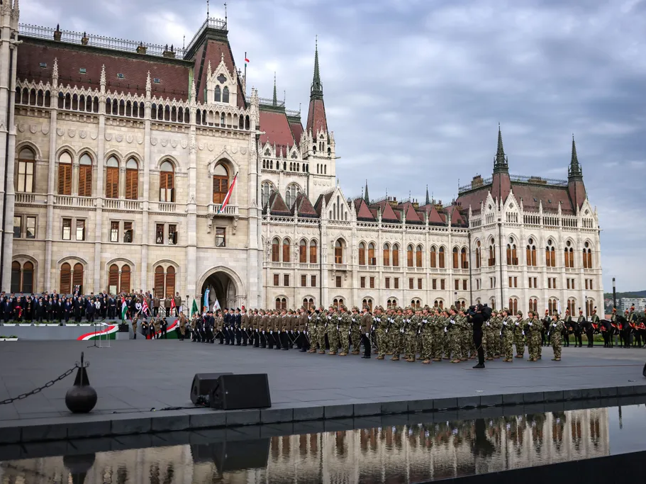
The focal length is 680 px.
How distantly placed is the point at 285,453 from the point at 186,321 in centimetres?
3342

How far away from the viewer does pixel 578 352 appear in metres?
27.6

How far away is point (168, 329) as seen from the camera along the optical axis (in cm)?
3810

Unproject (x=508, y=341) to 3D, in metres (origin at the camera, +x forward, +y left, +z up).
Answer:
(22.56, -6.14, -3.29)

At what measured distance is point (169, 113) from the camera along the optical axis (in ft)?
152

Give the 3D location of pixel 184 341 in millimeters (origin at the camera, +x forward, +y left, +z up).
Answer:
(35041, 7062, -5109)

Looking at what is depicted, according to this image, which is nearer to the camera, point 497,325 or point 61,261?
point 497,325

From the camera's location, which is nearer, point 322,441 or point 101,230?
point 322,441

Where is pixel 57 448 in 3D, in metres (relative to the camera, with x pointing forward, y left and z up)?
(8.43, 3.25, -2.53)

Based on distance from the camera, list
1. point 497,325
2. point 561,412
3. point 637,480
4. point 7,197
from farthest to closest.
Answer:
1. point 7,197
2. point 497,325
3. point 561,412
4. point 637,480

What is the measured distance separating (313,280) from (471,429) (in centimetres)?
6108

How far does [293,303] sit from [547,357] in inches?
1815

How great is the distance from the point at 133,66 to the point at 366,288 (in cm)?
3564

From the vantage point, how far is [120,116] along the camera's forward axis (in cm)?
4481

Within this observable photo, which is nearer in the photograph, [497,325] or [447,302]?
[497,325]

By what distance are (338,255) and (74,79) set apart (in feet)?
115

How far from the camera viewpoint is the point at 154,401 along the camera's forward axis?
11.2 m

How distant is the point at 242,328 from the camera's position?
33233 mm

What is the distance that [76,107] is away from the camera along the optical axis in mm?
44140

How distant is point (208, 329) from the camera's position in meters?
35.5

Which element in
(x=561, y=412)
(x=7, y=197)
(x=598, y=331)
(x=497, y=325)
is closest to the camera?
(x=561, y=412)

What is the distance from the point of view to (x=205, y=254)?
150 feet

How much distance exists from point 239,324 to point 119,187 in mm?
16230
